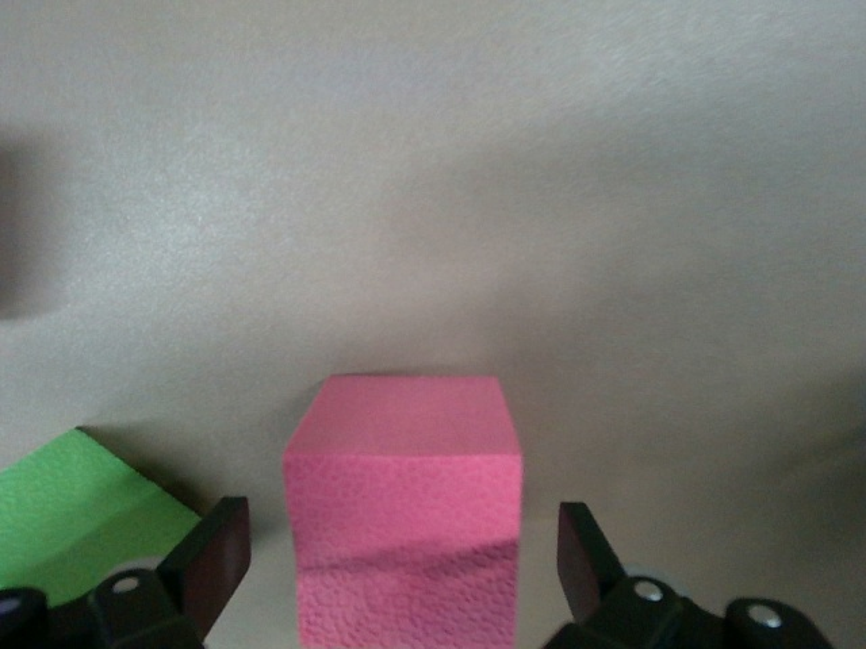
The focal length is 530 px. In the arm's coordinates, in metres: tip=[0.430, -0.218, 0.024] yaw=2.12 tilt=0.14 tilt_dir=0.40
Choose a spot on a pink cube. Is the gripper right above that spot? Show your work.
Pink cube: pixel (405, 521)
Where the gripper would land: (404, 528)
Error right in the picture ≈ 0.004 m
Error up in the picture ≈ 0.021 m
Picture right, in the arm's axes = (cos(yaw), sin(yaw)) = (cos(2.12), sin(2.12)) = (-0.522, 0.853)
Picture up, in the arm's axes = (-sin(yaw), cos(yaw)) = (-0.853, -0.522)
Move = error right × picture right + error up × picture up = 0.004 × (-0.522, 0.853) + 0.021 × (-0.853, -0.522) = (-0.020, -0.008) m
Goal = tip + move = (0.430, -0.218) + (-0.020, -0.008) = (0.410, -0.226) m
Length of the move = √((-0.020)² + (-0.008)²) = 0.022 m
Lined up (within 0.02 m)? 0.022 ≥ 0.02, so no
